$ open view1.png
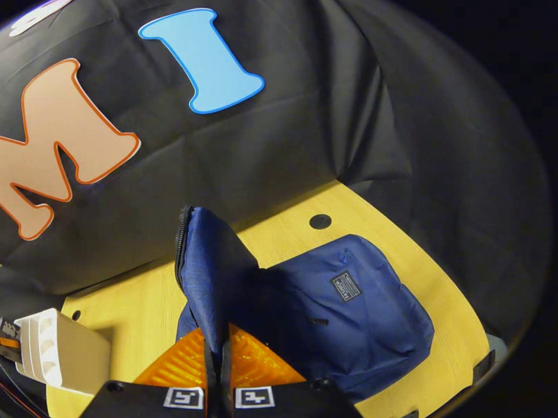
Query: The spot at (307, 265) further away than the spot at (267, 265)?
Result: no
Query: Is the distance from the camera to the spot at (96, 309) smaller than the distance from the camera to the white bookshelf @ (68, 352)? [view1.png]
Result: no
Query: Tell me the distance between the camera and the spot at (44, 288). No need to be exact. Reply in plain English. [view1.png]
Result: The spot at (44, 288) sits about 14 inches away.
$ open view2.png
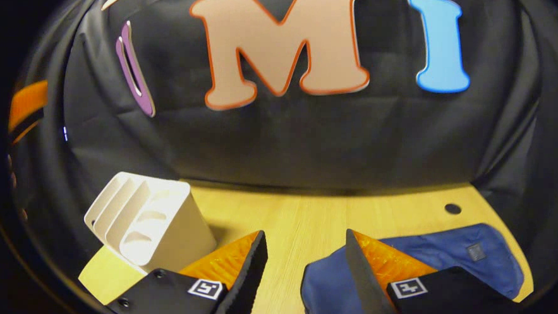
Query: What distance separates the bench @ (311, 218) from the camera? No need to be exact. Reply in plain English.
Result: Close to 19 inches.
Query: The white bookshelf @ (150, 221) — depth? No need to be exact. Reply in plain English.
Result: That's 13 inches.
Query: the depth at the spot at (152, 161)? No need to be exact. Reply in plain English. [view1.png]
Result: Maybe 15 inches.
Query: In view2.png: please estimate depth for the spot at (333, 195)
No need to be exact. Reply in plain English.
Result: Roughly 22 inches.
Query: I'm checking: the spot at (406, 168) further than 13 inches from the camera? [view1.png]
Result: yes
